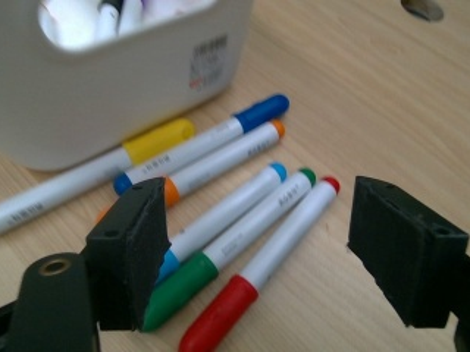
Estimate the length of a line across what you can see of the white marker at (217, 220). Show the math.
Actual span ≈ 1.3 cm
Endpoints: (209, 210), (224, 228)
Span in the image = √((224 − 209)² + (228 − 210)²) = 23 px
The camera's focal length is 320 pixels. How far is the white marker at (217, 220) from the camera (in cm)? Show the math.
Depth = focal length × actual span / span in the image = 320 × 1.3 / 23 = 18.1 cm
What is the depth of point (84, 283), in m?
0.060
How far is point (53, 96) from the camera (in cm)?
13.9
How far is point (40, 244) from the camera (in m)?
0.173
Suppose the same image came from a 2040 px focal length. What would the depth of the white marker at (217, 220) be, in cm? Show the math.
Depth = focal length × actual span / span in the image = 2040 × 1.3 / 23 = 115.3 cm
